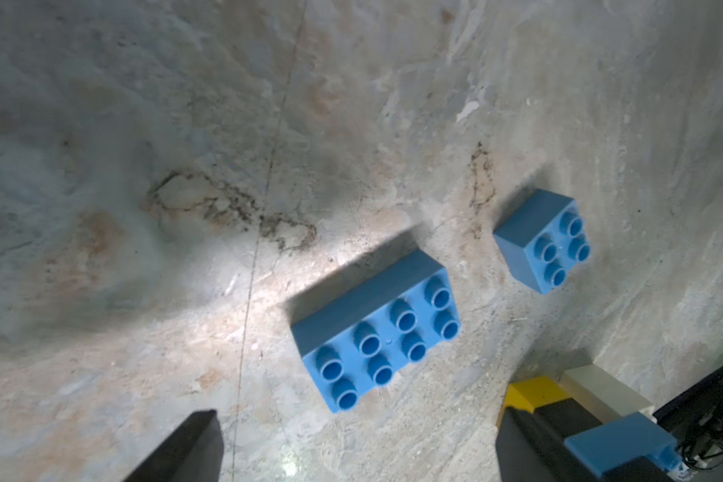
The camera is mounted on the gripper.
Q: Which way does the long blue brick at 377,331 slide in the picture if it's pulled toward the yellow brick at 532,392, left or right?
A: right
Q: Which side of the yellow brick at 532,392 is the inner side, facing the long blue brick at 377,331, in the image, right or left?
A: left
